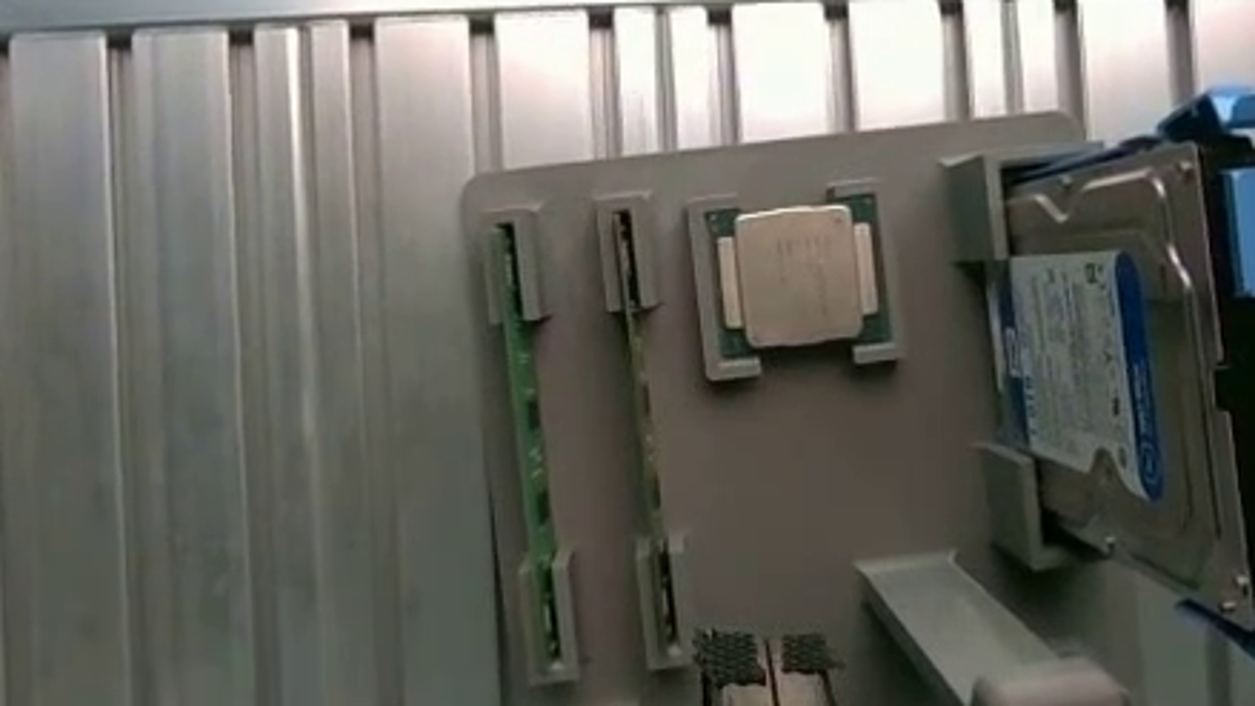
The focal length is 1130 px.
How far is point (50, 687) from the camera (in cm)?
36.1
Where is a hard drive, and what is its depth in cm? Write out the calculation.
Pixel: (1153, 290)
Opposite edges: (1147, 144), (1181, 595)
Span in pixels = √((1181 - 1147)² + (595 - 144)²) = 452 px
Physical span ≈ 10.2 cm
Depth = focal length · physical span / span in pixels = 1130 · 10.2 / 452 = 25.5 cm
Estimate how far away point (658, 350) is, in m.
0.367
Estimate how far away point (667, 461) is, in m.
0.366
